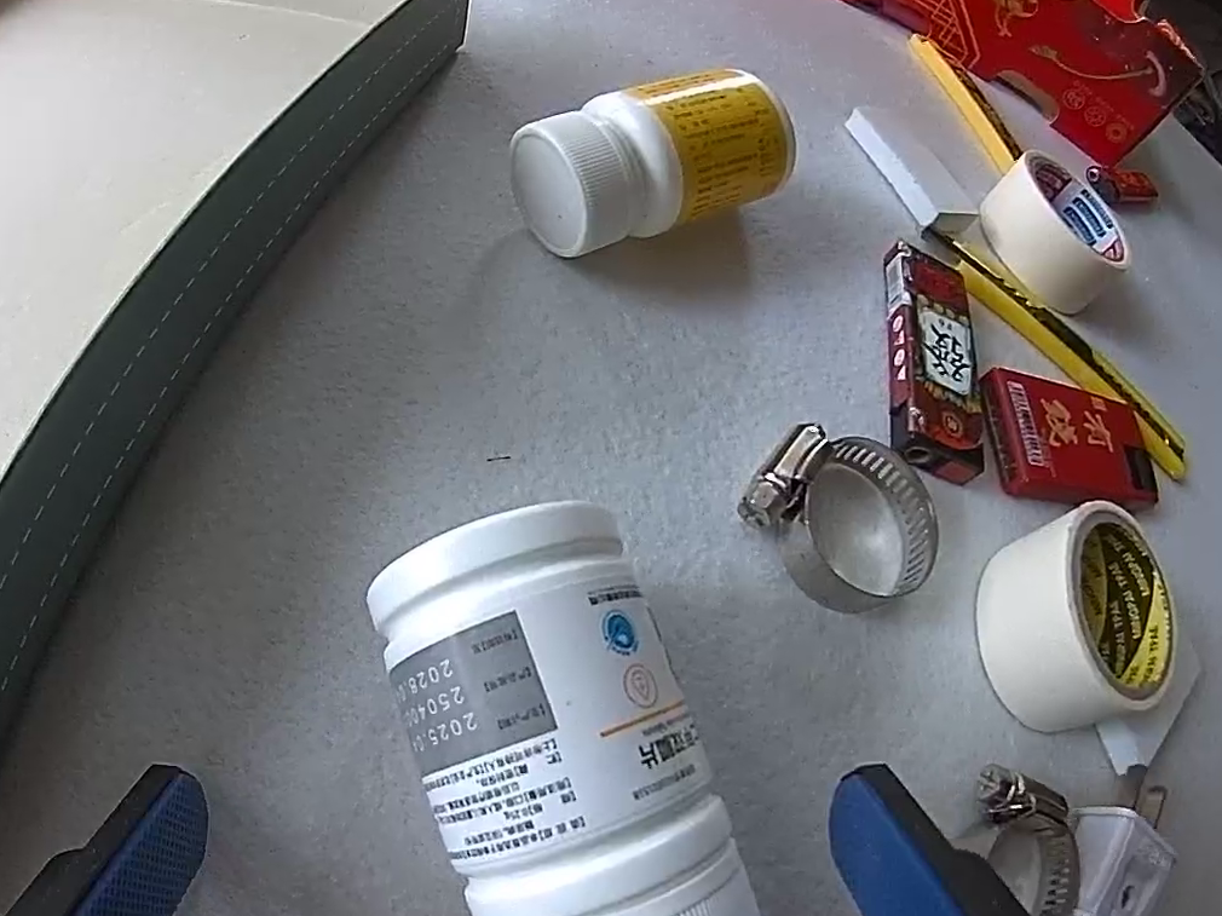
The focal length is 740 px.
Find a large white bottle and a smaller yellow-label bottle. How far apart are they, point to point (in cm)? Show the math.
Large white bottle: pixel (560, 765), depth ≈ 8.7 cm
Smaller yellow-label bottle: pixel (656, 153), depth ≈ 13.5 cm
Gap across the image ≈ 11.1 cm
Depth gap = 13.5 - 8.7 = 4.8 cm
Total distance = sqrt(gap across the image^2 + depth gap^2) = sqrt(11.1^2 + 4.8^2) = 12.1 cm
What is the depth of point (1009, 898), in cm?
6.9
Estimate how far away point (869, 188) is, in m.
0.191
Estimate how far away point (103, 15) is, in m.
0.167
